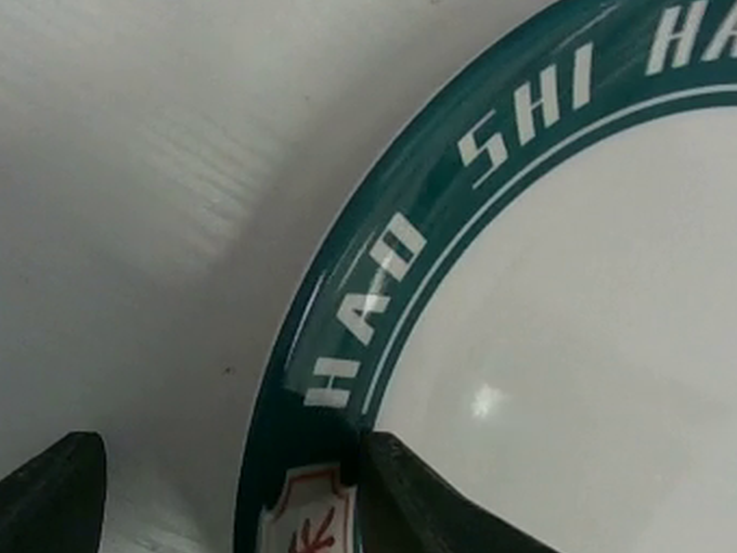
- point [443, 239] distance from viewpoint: 147 millimetres
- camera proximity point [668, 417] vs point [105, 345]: Point [105, 345]
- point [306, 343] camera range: 140 millimetres
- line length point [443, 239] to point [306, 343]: 29 millimetres
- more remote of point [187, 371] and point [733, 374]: Point [733, 374]
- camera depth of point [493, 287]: 153 millimetres
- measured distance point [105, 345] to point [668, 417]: 106 millimetres
